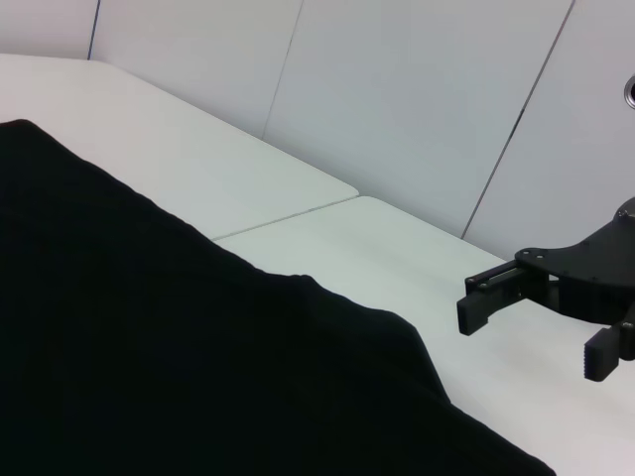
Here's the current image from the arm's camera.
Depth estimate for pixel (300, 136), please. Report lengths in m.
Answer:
1.002m
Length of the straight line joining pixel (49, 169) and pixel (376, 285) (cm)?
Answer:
36.1cm
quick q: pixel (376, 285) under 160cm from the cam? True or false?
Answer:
True
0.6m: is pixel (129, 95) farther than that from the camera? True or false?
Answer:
True
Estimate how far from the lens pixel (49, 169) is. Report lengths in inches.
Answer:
24.5in
